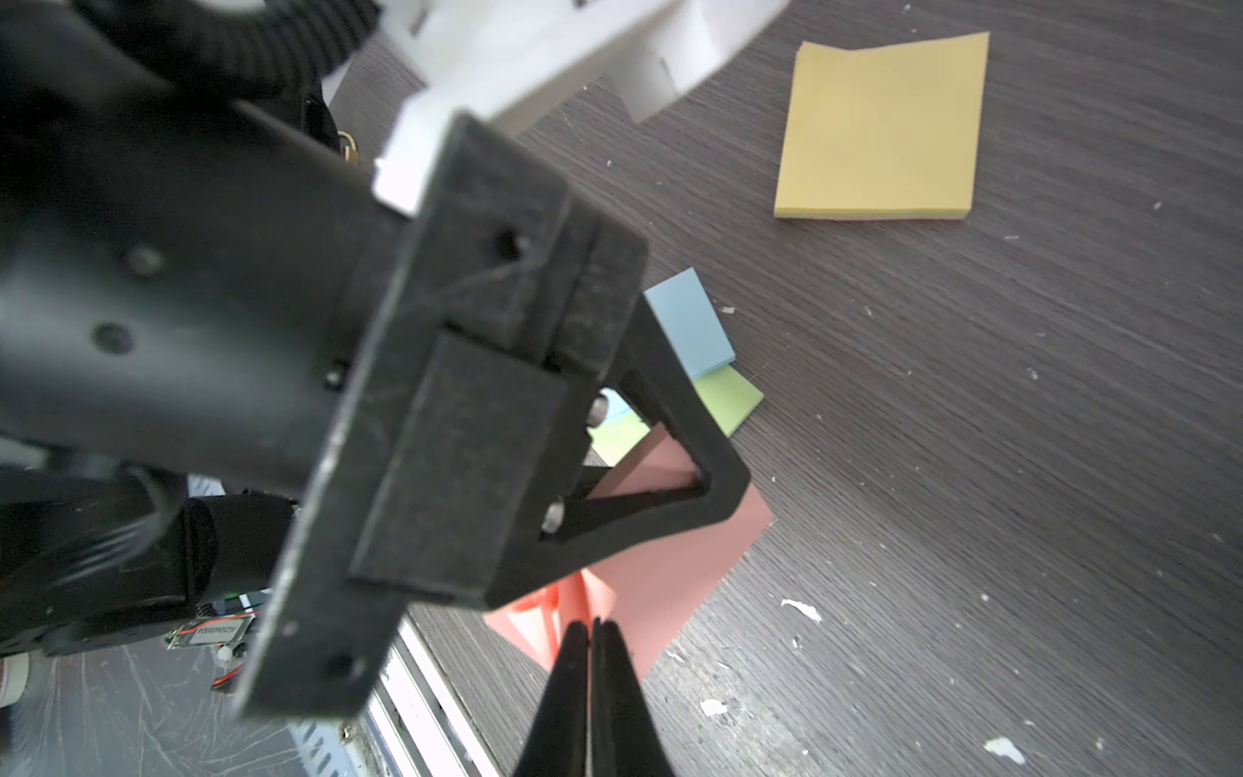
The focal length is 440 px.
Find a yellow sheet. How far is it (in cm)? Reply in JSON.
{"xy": [882, 125], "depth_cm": 19.5}
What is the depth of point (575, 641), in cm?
8.4
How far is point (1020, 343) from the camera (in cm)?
17.2
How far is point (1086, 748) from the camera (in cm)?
15.1
